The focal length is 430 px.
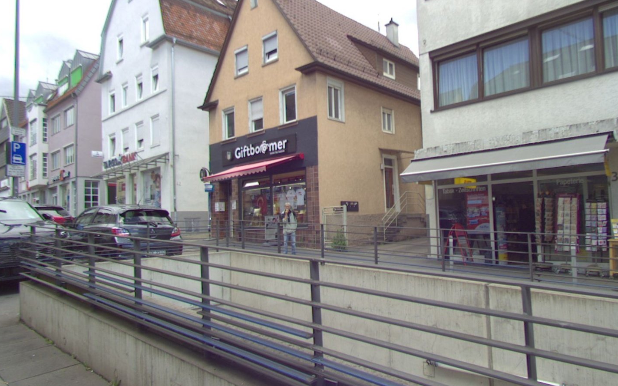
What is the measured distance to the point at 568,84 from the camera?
33.6ft

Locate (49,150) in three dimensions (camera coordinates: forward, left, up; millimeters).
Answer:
(39067, 22633, 3650)

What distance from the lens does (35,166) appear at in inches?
1542

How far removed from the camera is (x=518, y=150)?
9833 millimetres

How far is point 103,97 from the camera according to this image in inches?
1206

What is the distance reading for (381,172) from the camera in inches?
742

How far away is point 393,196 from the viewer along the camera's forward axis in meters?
19.7

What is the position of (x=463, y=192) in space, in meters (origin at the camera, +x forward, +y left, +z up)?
(12.14, -4.41, 0.03)

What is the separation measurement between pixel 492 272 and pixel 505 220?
6.90 feet

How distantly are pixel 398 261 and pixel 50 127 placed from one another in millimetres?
37513

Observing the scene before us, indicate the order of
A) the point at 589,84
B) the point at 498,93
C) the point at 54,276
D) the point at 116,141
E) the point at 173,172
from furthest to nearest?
the point at 116,141, the point at 173,172, the point at 498,93, the point at 589,84, the point at 54,276

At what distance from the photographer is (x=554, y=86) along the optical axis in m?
10.5

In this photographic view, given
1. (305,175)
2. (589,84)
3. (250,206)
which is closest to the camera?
(589,84)

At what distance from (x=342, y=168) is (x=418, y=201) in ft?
19.0

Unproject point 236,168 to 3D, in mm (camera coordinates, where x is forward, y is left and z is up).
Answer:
(18981, 3117, 1021)

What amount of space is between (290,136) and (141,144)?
13822 millimetres

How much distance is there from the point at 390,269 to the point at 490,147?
3.87 m

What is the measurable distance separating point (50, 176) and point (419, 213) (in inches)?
1310

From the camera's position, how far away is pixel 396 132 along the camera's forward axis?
20.0 meters

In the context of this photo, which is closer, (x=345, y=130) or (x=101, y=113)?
(x=345, y=130)

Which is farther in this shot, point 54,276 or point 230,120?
point 230,120

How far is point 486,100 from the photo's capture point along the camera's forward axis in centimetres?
1171

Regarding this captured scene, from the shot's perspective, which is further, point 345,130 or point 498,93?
point 345,130
